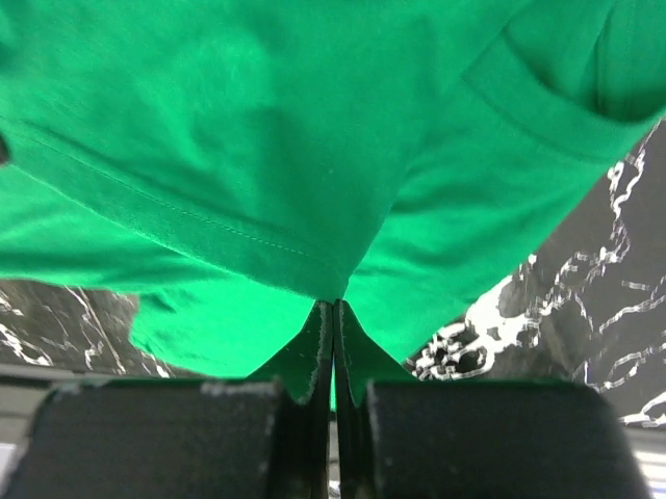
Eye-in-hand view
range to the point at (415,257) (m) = 0.21
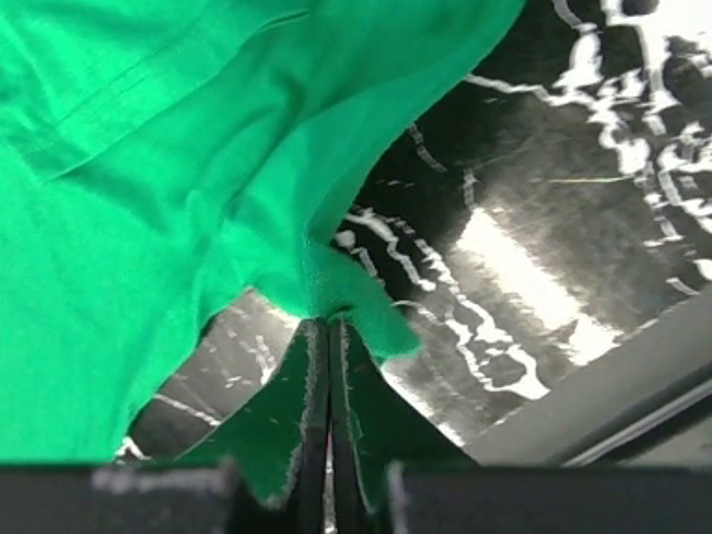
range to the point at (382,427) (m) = 0.09
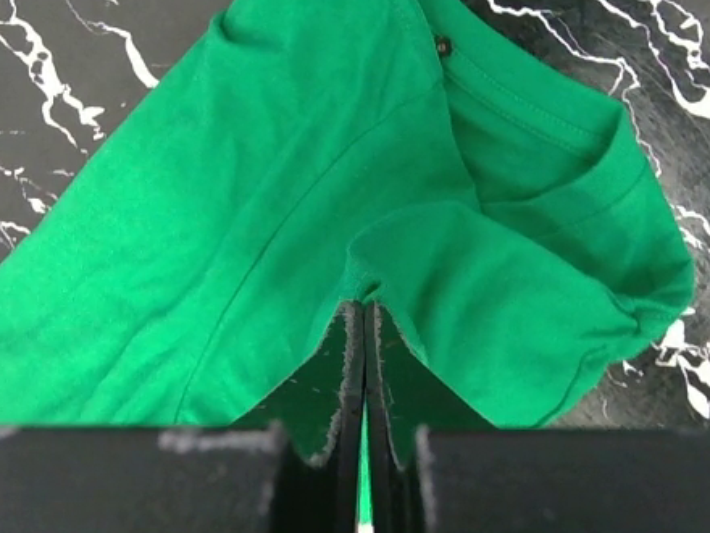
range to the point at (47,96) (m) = 0.31
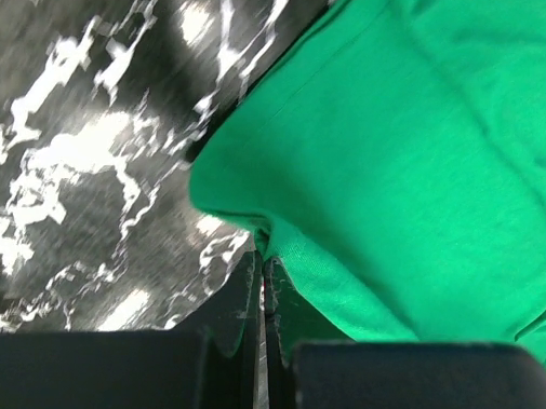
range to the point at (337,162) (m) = 0.21
